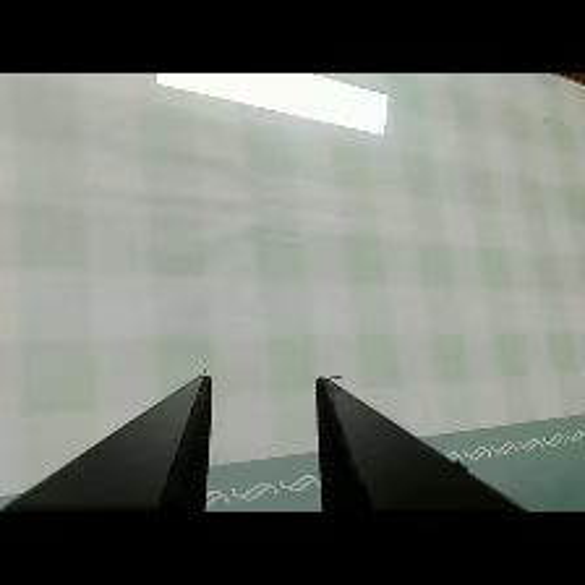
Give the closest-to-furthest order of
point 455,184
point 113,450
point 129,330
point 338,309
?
1. point 113,450
2. point 129,330
3. point 338,309
4. point 455,184

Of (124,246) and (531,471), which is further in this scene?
(531,471)

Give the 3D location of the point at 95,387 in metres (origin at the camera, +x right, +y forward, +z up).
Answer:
(-0.097, 0.344, -0.047)

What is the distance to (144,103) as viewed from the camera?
40.2 cm

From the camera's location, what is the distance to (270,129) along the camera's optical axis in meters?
0.453

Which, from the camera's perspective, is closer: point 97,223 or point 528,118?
point 97,223

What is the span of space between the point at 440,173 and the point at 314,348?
0.217 metres

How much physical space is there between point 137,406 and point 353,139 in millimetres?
274

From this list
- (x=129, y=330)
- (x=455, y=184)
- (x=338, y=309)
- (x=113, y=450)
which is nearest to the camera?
(x=113, y=450)

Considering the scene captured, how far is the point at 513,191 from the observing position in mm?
595

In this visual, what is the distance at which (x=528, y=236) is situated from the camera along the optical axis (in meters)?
0.593

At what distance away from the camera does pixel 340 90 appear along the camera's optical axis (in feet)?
1.645

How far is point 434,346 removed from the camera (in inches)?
19.37

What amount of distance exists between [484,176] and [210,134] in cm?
28.1

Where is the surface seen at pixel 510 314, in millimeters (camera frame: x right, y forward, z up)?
(209, 552, -11)

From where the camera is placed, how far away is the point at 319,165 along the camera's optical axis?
0.471 metres

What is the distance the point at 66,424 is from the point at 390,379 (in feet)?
0.766

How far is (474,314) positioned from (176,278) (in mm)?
269

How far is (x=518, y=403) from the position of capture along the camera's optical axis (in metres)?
0.530

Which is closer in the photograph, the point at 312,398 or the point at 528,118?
the point at 312,398

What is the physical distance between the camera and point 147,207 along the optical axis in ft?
1.267

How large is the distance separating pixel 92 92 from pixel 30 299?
0.450 feet

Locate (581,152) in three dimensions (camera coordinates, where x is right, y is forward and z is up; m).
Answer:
(0.333, 0.679, 0.162)
